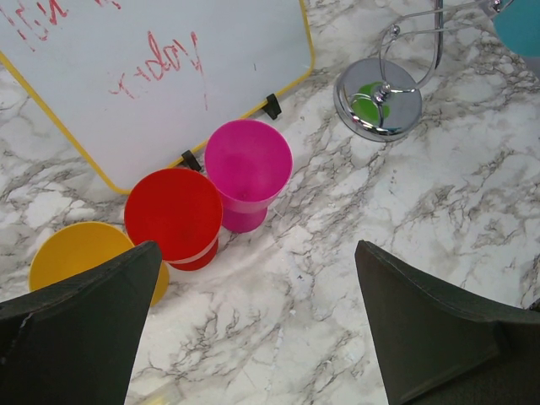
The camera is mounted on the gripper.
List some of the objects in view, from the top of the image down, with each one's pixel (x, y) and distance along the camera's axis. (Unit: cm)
whiteboard: [135, 85], 37.3 cm
pink cup: [249, 162], 38.4 cm
red cup: [179, 209], 34.7 cm
yellow cup: [80, 247], 29.4 cm

